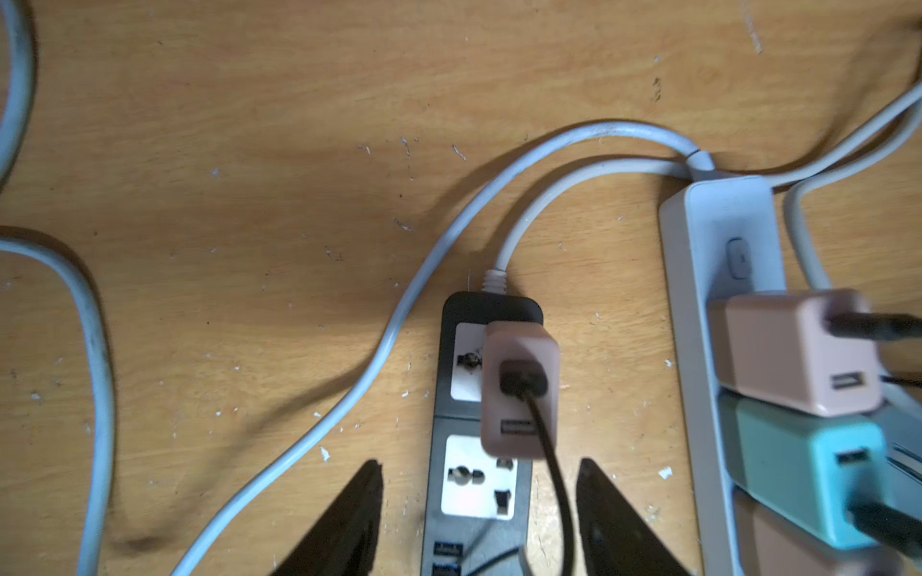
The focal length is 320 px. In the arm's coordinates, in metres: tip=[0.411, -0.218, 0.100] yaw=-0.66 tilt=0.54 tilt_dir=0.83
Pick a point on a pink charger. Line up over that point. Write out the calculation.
Pink charger: pixel (519, 444)
Where the gripper would land: (466, 416)
Gap right in the image ~ 0.016 m
Gap up in the image ~ 0.004 m
Image right, in the arm's axes = (cos(yaw), sin(yaw)) = (cos(-0.66), sin(-0.66)) = (0.790, -0.613)
Image up, in the arm's axes = (-sin(yaw), cos(yaw)) = (0.613, 0.790)
Move = gap right * image right + gap up * image up = 0.016 * (0.790, -0.613) + 0.004 * (0.613, 0.790) = (0.015, -0.007) m
Goal = tip + move = (0.411, -0.218) + (0.015, -0.007) = (0.426, -0.225) m
Length of the move = sqrt(0.015**2 + (-0.007)**2) = 0.017 m
Lined up to begin with (within 0.02 m)? 0.017 < 0.02, so yes
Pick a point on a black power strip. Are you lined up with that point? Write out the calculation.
Black power strip: pixel (478, 528)
Where the gripper would land: (466, 416)
Gap right in the image ~ 0.005 m
Gap up in the image ~ -0.048 m
Image right, in the arm's axes = (cos(yaw), sin(yaw)) = (cos(-0.66), sin(-0.66)) = (0.790, -0.613)
Image up, in the arm's axes = (-sin(yaw), cos(yaw)) = (0.613, 0.790)
Move = gap right * image right + gap up * image up = 0.005 * (0.790, -0.613) + (-0.048) * (0.613, 0.790) = (-0.025, -0.041) m
Goal = tip + move = (0.411, -0.218) + (-0.025, -0.041) = (0.386, -0.259) m
Length of the move = sqrt((-0.025)**2 + (-0.041)**2) = 0.048 m
Lined up (within 0.02 m)? 0.048 >= 0.02, so no
